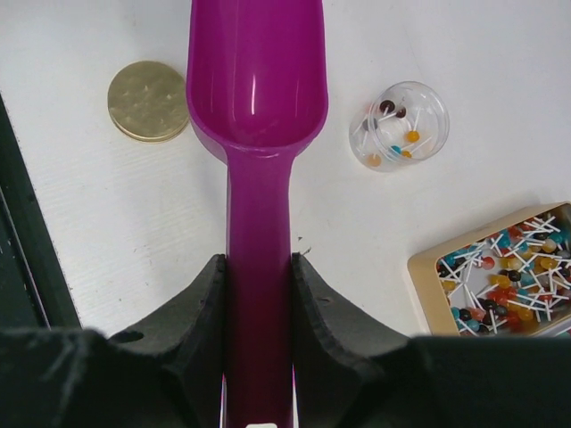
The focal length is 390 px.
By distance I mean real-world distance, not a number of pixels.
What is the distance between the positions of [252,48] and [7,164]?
0.324 meters

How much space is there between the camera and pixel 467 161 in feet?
1.553

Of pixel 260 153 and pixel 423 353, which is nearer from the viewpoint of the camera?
pixel 423 353

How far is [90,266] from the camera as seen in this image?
359 millimetres

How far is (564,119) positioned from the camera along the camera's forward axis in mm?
515

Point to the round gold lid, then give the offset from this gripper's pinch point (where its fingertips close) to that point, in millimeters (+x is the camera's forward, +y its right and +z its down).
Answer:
(147,100), offset (231, -129, -133)

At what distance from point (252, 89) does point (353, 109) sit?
31.5 cm

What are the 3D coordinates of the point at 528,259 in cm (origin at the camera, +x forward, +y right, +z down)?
(45.5, 27.9, 5.3)

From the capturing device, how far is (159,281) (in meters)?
0.373

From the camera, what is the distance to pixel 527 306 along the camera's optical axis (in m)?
0.442

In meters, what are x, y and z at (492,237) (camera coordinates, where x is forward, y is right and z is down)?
(0.457, 0.239, 0.027)

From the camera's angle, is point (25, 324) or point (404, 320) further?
point (404, 320)

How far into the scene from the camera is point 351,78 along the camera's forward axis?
0.448 m

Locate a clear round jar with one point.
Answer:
[399,125]

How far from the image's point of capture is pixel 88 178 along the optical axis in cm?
36.7

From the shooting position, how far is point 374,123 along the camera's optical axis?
421 millimetres

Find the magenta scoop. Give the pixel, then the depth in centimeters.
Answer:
[258,71], 15.2 centimeters

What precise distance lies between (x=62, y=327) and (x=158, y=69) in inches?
10.60

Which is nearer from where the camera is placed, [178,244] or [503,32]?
[178,244]

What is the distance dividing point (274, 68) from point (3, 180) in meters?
0.332
